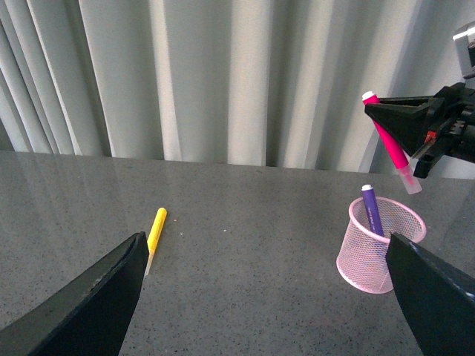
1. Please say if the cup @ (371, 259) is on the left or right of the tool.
My answer: right.
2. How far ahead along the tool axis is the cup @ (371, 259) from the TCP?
About 7.2 in.
